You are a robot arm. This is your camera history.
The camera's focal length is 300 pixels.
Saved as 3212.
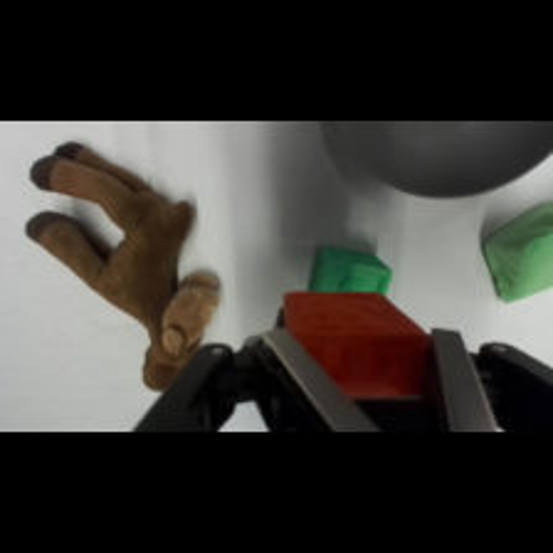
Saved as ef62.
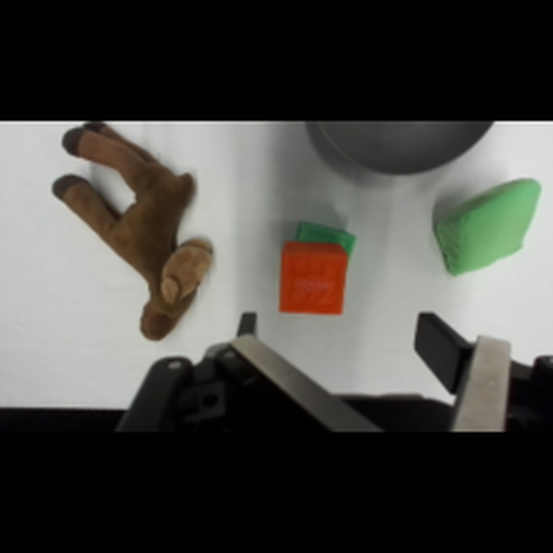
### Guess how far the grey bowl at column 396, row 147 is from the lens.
Depth: 31.3 centimeters.

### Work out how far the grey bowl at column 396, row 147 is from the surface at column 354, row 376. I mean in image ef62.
That's roughly 27.6 centimeters.

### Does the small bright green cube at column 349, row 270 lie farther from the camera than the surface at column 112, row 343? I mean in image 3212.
no

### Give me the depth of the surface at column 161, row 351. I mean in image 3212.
Depth: 27.9 centimeters.

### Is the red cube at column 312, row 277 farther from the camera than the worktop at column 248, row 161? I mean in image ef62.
no

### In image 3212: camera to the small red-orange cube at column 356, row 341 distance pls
11.3 centimeters, roughly.

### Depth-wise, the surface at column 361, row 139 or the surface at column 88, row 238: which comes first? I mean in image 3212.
The surface at column 361, row 139, it seems.

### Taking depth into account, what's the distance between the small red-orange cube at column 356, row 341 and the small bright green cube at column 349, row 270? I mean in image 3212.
The distance is about 13.5 centimeters.

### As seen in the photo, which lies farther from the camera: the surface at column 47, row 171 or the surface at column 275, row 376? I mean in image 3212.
I'd go with the surface at column 47, row 171.

